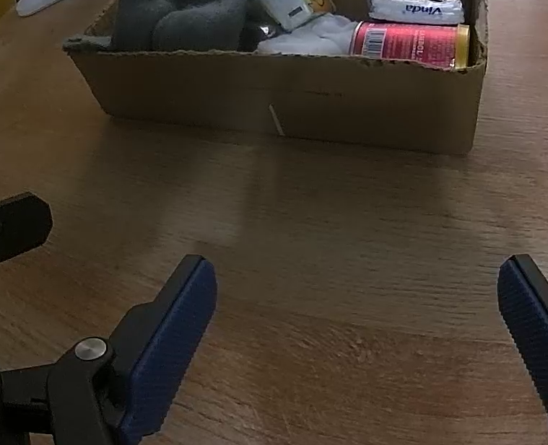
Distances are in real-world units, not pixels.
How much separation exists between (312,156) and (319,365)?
117mm

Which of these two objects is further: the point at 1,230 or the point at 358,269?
the point at 358,269

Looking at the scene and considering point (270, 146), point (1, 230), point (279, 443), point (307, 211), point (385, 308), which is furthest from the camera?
point (270, 146)

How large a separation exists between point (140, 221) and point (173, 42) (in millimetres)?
103

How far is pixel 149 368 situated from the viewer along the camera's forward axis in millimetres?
82

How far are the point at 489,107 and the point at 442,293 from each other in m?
0.124

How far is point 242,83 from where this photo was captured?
0.739ft

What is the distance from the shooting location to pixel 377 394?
0.566 ft

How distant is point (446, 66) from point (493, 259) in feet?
0.311

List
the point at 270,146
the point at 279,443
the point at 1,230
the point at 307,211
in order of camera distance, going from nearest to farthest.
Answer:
the point at 1,230 < the point at 279,443 < the point at 307,211 < the point at 270,146

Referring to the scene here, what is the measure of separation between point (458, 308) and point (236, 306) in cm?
10.1

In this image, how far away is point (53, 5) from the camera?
47.3 centimetres

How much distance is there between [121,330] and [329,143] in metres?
0.186

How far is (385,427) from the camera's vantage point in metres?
0.164

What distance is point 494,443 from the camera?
14.7 centimetres

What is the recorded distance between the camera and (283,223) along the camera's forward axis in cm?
22.8

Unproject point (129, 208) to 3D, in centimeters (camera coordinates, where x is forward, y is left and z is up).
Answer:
(25.8, 8.7, 0.6)

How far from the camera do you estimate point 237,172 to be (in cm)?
25.4

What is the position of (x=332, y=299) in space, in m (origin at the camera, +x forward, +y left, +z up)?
(0.200, -0.026, -0.035)

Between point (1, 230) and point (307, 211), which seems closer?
point (1, 230)

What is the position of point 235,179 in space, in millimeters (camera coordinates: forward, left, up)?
(251, 22, 24)

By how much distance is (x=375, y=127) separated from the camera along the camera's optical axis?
0.224 metres

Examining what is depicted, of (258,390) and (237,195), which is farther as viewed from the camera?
(237,195)
